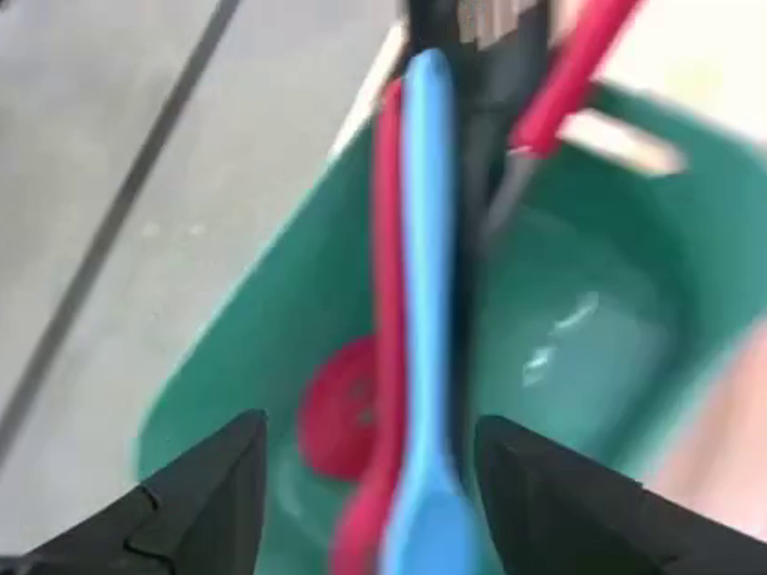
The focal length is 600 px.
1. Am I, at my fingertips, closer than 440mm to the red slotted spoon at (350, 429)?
Yes
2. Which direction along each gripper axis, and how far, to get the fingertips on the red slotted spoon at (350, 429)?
Right 8mm / down 121mm / forward 218mm
